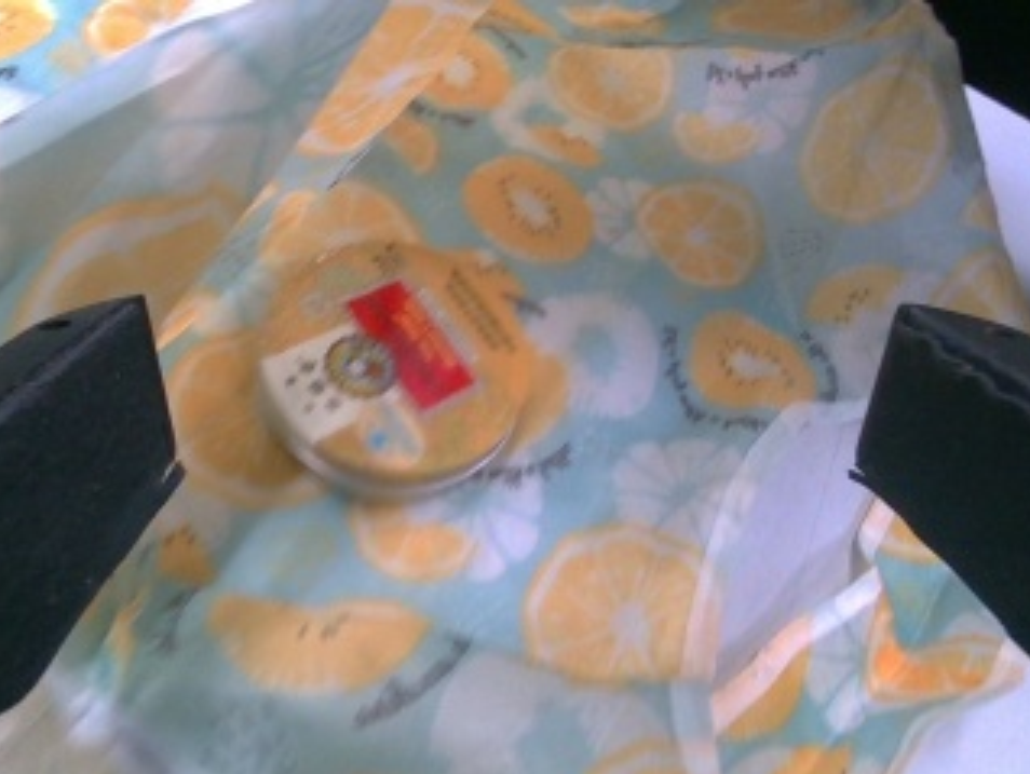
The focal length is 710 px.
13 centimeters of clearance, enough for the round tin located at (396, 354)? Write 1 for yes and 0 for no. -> 1
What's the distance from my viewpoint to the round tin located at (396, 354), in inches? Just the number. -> 7
